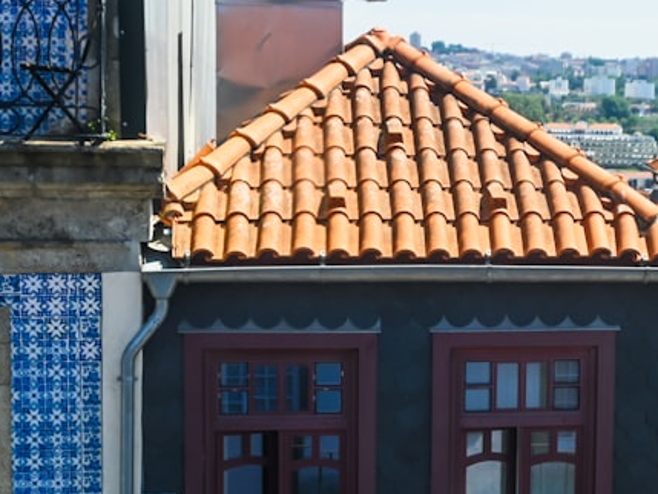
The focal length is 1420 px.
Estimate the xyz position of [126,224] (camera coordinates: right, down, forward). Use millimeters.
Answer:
(-1082, -117, 7875)

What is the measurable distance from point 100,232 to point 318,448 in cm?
174

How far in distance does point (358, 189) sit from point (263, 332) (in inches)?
44.3

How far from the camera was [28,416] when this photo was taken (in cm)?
797

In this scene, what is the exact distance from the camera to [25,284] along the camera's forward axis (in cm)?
793

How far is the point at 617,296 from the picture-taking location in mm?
8242

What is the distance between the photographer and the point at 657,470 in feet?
27.3

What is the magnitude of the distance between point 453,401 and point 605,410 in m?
0.91

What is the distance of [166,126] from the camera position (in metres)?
9.15

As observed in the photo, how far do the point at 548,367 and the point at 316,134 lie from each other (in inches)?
86.6

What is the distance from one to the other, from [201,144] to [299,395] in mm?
3381

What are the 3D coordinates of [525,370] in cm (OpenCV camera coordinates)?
(115, 72, 825)

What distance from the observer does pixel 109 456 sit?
7978 mm

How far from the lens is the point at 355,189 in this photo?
864 cm

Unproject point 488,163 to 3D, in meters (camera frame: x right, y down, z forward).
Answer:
(1.00, -0.52, 8.87)

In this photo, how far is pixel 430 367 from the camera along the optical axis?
8.17 metres

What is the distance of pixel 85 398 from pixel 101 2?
7.00ft

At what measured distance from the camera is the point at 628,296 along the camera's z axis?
825 cm
